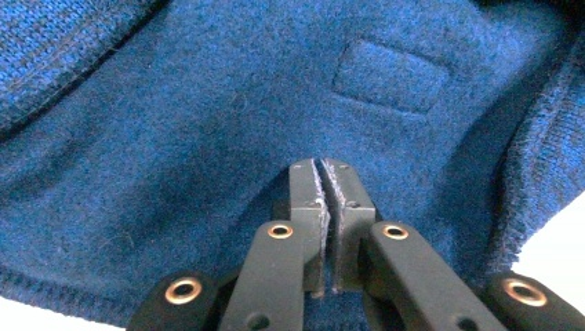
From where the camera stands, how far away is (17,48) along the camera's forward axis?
0.090m

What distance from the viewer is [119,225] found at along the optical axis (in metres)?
0.098

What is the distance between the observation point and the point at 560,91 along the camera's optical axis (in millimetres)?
129

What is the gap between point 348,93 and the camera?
112mm

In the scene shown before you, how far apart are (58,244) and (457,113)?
0.157m

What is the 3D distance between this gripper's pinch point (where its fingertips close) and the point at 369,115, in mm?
34

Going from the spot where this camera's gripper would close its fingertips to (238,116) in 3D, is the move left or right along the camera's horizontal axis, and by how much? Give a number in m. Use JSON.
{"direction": "left", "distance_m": 0.028}

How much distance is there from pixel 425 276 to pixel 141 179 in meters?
0.086

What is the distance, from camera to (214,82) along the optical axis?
3.87 inches

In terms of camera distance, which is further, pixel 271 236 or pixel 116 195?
pixel 116 195

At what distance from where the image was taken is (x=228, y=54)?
0.098 m

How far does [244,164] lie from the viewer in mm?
107

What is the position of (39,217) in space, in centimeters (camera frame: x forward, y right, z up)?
(9.5, -8.1, -1.6)

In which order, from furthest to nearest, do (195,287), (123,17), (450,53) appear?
(450,53) > (123,17) > (195,287)

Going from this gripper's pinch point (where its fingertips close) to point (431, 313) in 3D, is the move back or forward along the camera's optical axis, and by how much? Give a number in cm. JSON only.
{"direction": "back", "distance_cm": 6.5}

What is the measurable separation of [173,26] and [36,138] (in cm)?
5.6

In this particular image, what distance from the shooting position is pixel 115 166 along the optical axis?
0.318 feet

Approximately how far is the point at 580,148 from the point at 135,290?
182 millimetres

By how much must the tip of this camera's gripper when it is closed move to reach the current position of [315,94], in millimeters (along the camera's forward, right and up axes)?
(-4, -1, 34)

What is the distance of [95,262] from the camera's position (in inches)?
3.87

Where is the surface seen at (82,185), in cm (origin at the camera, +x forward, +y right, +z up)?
(9.7, -6.9, -0.6)

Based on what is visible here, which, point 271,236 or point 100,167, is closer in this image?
point 271,236

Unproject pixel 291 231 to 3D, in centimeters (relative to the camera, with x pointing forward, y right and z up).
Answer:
(7.0, 0.0, -1.5)

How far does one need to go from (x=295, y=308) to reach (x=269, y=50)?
80 mm

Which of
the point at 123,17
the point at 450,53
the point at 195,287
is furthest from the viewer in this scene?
the point at 450,53

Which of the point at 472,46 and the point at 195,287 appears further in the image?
the point at 472,46

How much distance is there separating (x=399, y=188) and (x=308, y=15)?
3.01 inches
